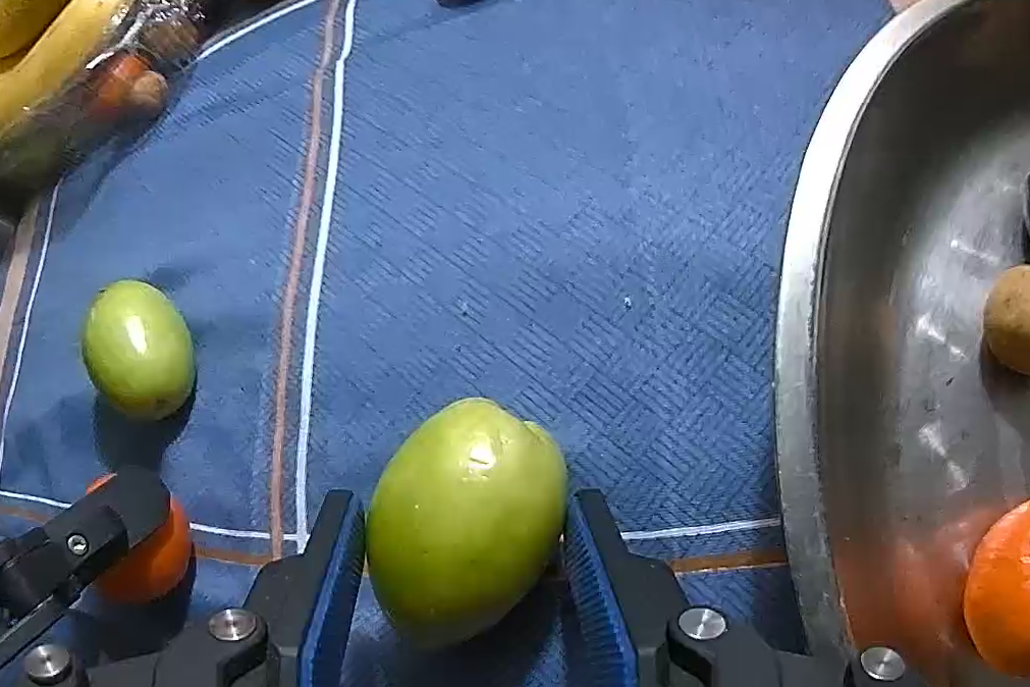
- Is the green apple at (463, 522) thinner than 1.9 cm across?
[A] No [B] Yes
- A
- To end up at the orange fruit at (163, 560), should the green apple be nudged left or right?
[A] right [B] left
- B
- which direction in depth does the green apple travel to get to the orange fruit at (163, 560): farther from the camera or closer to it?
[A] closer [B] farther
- B
